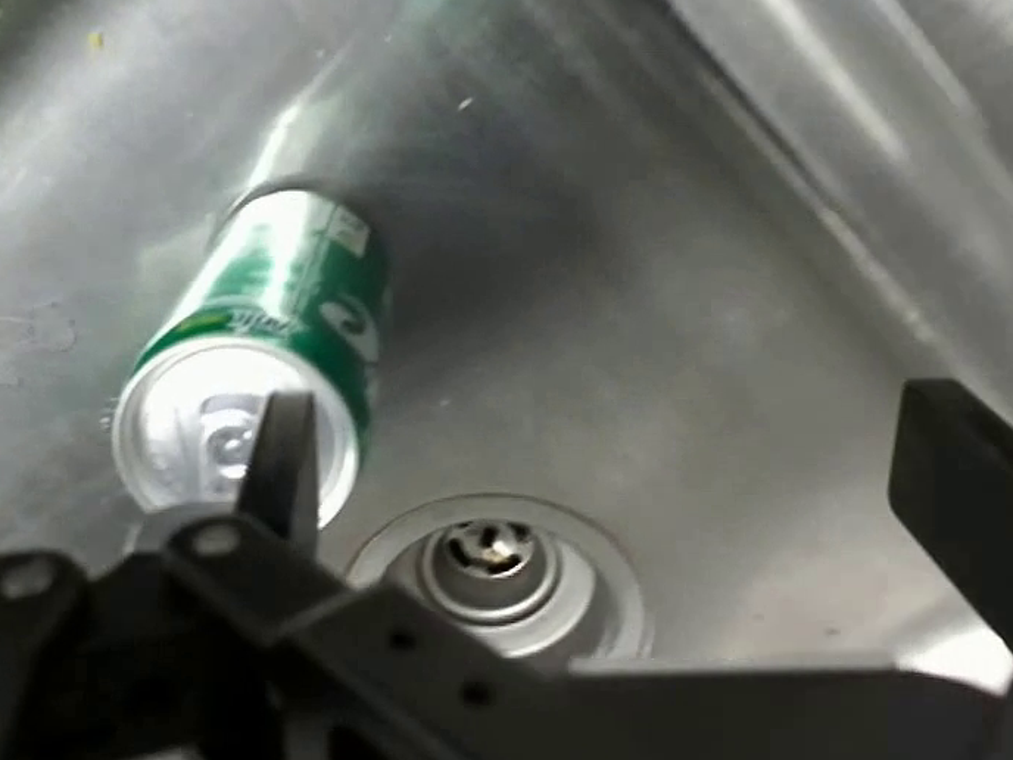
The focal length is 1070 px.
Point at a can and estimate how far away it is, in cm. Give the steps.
Pixel: (271, 329)
Edge pixels: (152, 339), (375, 369)
Size in the image = √((375 - 152)² + (369 - 339)²) = 225 px
Physical size ≈ 5.1 cm
Distance from the camera = focal length · physical size / size in the image = 1070 · 5.1 / 225 = 24.3 cm
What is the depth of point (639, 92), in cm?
30.6
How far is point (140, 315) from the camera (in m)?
0.341
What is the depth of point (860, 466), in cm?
35.5
